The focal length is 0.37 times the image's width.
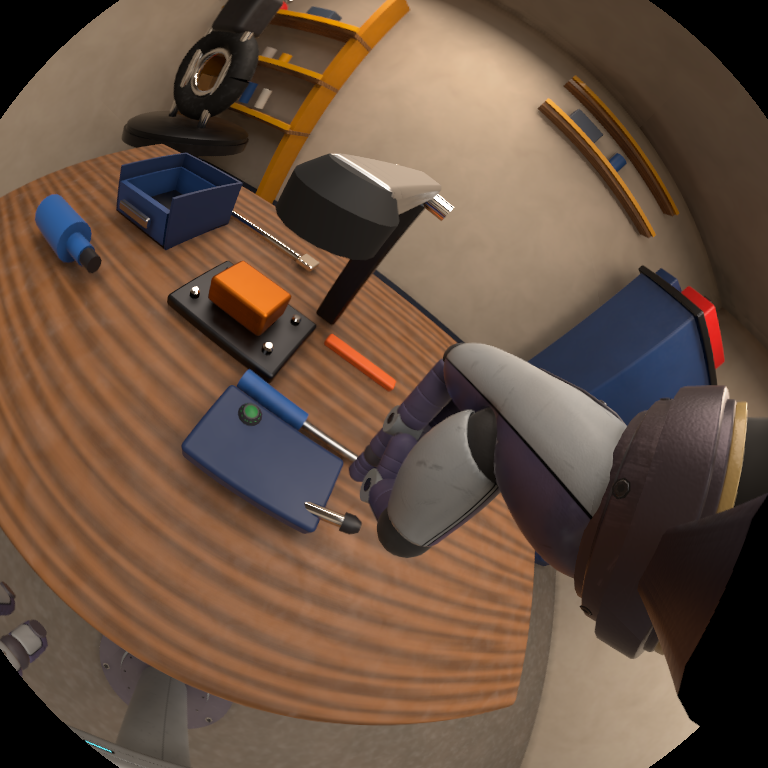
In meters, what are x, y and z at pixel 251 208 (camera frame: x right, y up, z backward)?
(-0.418, 0.553, -0.697)

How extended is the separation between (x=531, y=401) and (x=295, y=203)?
13.4 cm

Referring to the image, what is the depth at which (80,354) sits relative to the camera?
252 millimetres

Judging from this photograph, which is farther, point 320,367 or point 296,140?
point 296,140

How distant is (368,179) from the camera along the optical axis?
0.117 meters

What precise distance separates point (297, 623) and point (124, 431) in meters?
0.353

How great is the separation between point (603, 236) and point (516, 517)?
2820mm

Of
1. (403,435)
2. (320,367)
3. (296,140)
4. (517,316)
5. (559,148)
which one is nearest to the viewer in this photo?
(403,435)

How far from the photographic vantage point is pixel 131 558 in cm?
19.4

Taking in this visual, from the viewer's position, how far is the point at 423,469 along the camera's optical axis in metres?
0.084

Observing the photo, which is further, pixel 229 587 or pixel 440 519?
pixel 229 587

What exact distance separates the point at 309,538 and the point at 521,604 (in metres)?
0.575

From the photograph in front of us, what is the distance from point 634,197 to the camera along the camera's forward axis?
4.357 feet

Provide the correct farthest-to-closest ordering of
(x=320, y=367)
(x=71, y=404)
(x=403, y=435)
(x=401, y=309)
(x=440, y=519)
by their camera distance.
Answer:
(x=401, y=309)
(x=320, y=367)
(x=71, y=404)
(x=403, y=435)
(x=440, y=519)

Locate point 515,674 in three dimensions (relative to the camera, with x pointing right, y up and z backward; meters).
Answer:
(0.314, -0.693, -0.355)

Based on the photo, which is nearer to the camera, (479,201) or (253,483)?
(253,483)

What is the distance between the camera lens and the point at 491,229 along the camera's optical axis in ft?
6.638

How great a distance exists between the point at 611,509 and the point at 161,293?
0.618m

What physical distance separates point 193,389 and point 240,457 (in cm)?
15.5

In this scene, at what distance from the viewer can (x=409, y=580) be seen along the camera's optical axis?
1.312ft

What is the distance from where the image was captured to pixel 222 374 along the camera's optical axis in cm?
40.9

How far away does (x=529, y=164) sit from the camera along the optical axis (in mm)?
1547

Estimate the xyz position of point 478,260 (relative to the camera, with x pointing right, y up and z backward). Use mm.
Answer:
(841, 1099, -2240)
